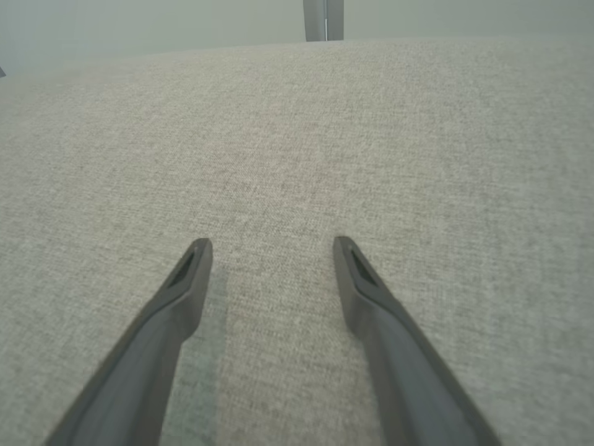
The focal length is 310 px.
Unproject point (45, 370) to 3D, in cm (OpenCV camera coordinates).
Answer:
(-8.6, 5.1, 9.3)

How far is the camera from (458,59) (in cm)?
21.5

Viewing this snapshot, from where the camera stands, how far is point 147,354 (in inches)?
2.45

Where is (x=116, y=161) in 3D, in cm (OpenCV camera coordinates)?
(-10.4, -3.6, 16.6)

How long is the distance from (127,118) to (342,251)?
7.32 inches

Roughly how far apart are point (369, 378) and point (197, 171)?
11.7cm

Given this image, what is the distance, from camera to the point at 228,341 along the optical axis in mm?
95

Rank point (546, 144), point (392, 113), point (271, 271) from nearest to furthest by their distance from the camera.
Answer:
point (271, 271)
point (546, 144)
point (392, 113)

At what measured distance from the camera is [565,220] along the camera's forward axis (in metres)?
0.12

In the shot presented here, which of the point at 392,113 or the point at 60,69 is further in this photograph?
the point at 60,69

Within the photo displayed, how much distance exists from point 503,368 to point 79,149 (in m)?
0.23

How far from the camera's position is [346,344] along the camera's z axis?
0.09 meters

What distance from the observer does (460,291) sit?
100mm

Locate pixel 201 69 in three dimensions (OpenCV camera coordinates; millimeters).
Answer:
(-82, -132, 252)

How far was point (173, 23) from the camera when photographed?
618mm

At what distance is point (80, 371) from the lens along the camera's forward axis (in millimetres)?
92

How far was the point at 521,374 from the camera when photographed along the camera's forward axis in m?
0.09

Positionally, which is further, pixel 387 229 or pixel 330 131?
pixel 330 131

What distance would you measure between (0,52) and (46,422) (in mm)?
1184

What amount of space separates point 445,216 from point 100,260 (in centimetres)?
13.8

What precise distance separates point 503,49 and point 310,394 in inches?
10.04

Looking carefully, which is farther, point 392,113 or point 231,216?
point 392,113

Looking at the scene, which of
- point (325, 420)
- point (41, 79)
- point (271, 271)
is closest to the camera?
point (325, 420)
